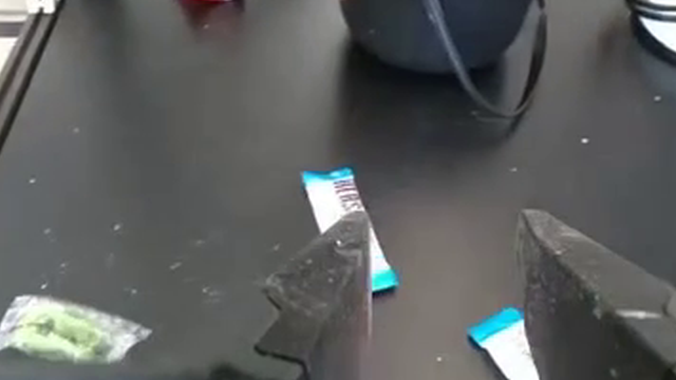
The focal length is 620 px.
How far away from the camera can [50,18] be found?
0.52 metres

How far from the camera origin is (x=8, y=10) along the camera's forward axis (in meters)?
1.72

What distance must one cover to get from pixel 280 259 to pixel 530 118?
0.22m

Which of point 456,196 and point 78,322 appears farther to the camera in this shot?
point 456,196

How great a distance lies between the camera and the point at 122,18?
0.52m

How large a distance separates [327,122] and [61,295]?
201 mm

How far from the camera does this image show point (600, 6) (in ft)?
1.78

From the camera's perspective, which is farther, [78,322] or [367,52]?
[367,52]

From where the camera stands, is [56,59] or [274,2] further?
[274,2]

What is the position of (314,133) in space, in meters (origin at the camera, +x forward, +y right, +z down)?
(0.443, -0.016, -0.041)

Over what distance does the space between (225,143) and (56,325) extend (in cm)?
15.6

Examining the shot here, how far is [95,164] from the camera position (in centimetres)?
42.4

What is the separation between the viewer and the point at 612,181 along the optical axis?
1.372ft

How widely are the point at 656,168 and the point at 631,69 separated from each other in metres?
0.11

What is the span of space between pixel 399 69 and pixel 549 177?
0.483 feet

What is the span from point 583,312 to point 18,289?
1.187 ft

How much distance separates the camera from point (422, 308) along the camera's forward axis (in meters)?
0.36

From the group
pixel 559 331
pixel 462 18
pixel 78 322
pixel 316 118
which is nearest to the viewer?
pixel 559 331

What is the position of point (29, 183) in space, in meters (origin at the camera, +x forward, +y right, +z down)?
(0.414, -0.197, -0.005)

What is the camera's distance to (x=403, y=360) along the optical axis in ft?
1.12

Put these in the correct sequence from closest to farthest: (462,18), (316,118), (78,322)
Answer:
(78,322)
(462,18)
(316,118)

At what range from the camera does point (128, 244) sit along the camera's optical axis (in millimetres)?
387

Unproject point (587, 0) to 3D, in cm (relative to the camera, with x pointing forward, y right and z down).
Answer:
(54.9, 23.5, -17.7)
